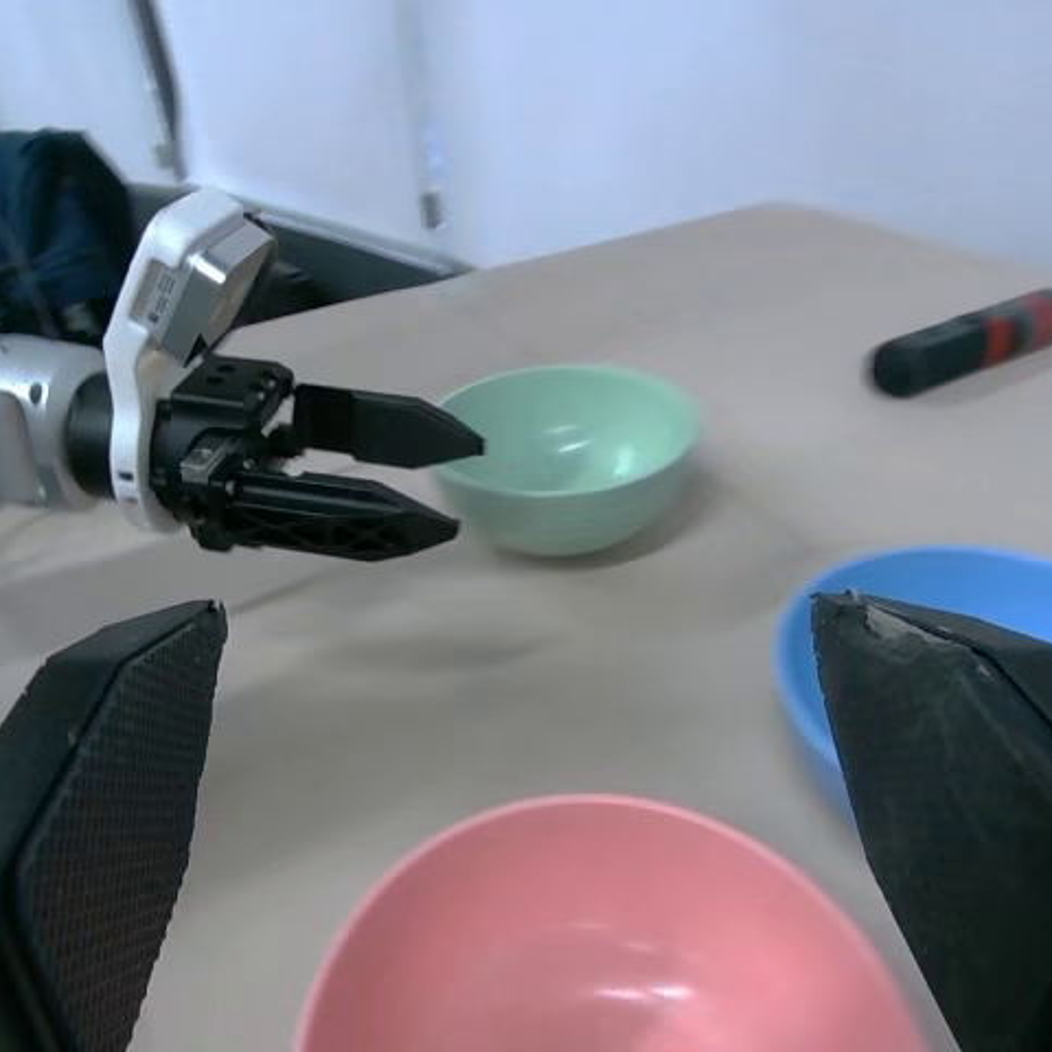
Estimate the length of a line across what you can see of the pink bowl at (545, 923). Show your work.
True span ≈ 12.6 cm
Edges: (347, 923), (853, 923)
Span in pixels = 853 - 347 = 506 px
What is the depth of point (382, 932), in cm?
22.6
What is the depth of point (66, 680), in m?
0.074
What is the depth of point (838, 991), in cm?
20.6
